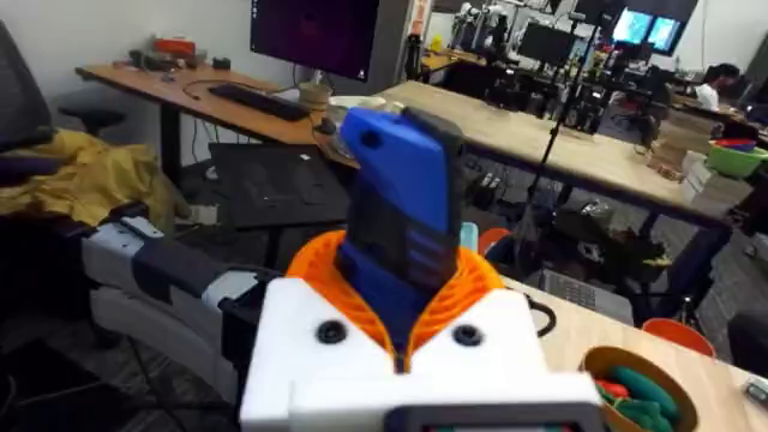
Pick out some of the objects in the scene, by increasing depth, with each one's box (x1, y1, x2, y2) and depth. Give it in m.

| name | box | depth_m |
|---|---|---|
| red toy vegetable | [595, 379, 630, 398] | 0.586 |
| wooden bowl | [580, 347, 698, 432] | 0.618 |
| silver laptop | [532, 270, 635, 326] | 1.085 |
| black office chair | [0, 20, 125, 152] | 1.300 |
| yellow jacket | [0, 130, 186, 233] | 1.413 |
| black keyboard | [209, 84, 310, 121] | 1.729 |
| black computer monitor | [251, 0, 379, 82] | 1.775 |
| green bowl | [707, 144, 768, 179] | 1.817 |
| black computer monitor | [518, 23, 574, 67] | 4.076 |
| black computer monitor | [648, 17, 685, 55] | 5.342 |
| black computer monitor | [612, 8, 654, 44] | 5.419 |

